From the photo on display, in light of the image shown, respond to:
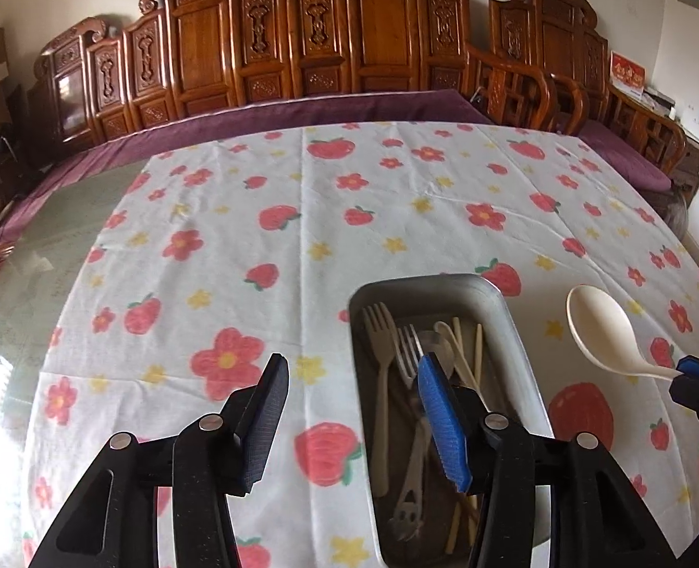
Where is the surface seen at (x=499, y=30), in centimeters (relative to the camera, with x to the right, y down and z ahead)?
(61.1, -104.0, 90.0)

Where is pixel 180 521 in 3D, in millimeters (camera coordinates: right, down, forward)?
(-33, 46, 43)

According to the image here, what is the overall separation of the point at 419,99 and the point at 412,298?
3.274 feet

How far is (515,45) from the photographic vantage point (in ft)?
3.06

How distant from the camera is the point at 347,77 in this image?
1.03 m

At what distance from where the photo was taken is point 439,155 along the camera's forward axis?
0.48m

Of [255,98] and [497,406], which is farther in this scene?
[255,98]

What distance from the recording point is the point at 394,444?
214mm

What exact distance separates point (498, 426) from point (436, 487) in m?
0.16

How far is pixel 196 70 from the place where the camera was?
0.94 meters

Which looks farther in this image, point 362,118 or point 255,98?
point 255,98

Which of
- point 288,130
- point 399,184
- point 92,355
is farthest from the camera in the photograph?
point 288,130

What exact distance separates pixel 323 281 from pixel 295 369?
0.314 feet

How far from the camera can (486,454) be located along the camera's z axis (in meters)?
0.07

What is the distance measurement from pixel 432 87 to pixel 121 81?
4.289 ft

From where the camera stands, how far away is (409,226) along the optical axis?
0.37m

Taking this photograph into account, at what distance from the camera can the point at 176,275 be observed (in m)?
0.33

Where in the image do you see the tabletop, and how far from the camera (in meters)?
[251, 196], 0.418 meters
